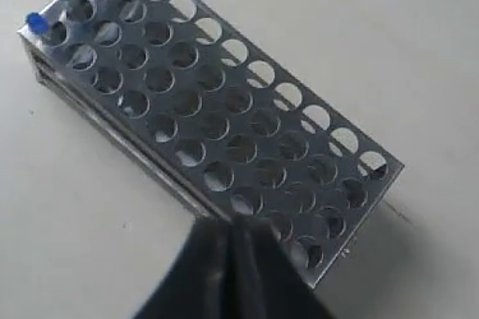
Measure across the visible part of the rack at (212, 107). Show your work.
Actual size ~ 12.3 cm
Edges: (151, 173), (256, 45)
Apparent size = sqrt((256 - 151)**2 + (173 - 45)**2) = 166 px
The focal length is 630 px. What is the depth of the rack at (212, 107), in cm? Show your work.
Depth = focal length * actual size / apparent size = 630 * 12.3 / 166 = 46.7 cm
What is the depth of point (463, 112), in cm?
57.0
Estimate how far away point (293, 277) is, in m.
0.093
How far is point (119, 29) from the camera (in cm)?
45.8
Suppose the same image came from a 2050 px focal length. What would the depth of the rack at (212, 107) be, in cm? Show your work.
Depth = focal length * actual size / apparent size = 2050 * 12.3 / 166 = 151.9 cm
